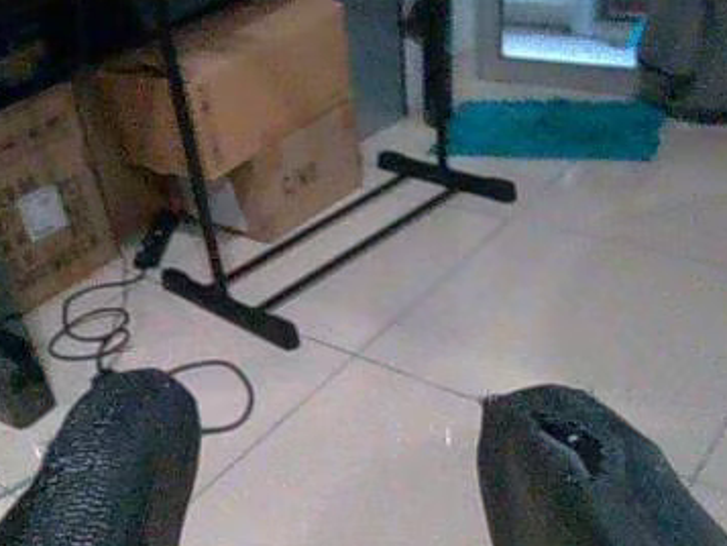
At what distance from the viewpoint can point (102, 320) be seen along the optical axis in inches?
60.23

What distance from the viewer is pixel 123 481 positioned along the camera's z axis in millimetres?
68

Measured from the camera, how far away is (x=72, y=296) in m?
1.605

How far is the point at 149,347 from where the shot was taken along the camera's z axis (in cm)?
145.1

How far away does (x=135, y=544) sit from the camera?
63 millimetres

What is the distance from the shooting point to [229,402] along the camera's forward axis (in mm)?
1314

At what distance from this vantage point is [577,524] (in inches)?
2.86
